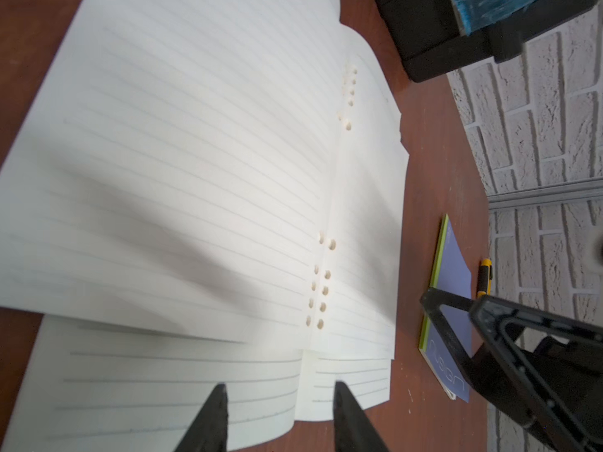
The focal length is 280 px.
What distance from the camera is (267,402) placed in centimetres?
15.5

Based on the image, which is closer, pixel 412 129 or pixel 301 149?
pixel 301 149

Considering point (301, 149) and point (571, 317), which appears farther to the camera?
point (571, 317)

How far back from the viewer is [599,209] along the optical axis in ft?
2.389

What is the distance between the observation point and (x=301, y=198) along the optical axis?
181mm

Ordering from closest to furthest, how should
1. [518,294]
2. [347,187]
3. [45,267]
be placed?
[45,267] < [347,187] < [518,294]

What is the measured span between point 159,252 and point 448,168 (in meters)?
0.523

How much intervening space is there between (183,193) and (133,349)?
64mm

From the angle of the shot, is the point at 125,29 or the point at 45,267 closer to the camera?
the point at 45,267

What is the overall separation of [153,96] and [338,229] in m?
0.145

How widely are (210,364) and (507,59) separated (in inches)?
16.35

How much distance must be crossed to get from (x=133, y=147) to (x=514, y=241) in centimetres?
94.6

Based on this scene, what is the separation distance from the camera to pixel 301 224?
18.0 cm

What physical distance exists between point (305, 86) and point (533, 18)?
0.892 feet

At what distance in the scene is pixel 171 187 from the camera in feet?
0.394

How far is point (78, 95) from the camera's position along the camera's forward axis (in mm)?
99

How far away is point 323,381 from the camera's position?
192 mm

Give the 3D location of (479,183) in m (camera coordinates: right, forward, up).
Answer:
(0.444, 0.733, 0.099)

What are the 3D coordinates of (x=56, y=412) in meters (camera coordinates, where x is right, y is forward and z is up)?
(-0.083, 0.087, -0.059)

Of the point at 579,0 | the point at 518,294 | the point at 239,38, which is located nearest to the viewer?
the point at 239,38

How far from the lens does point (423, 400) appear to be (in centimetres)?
33.9

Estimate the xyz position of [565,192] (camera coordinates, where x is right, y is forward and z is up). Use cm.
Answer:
(67.4, 76.2, 8.0)

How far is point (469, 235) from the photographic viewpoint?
598 millimetres
